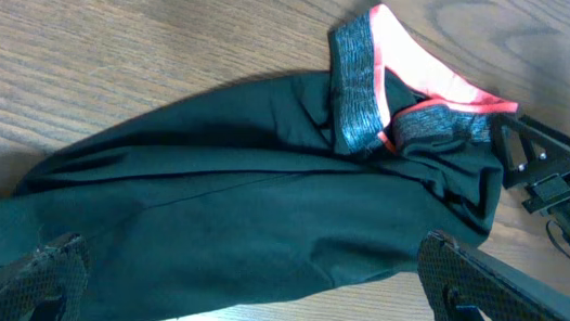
TCP approach offset of the black garment at (229, 210) - 19.2 centimeters.
lateral correction for the black garment at (229, 210) - Left 2.4 centimeters.
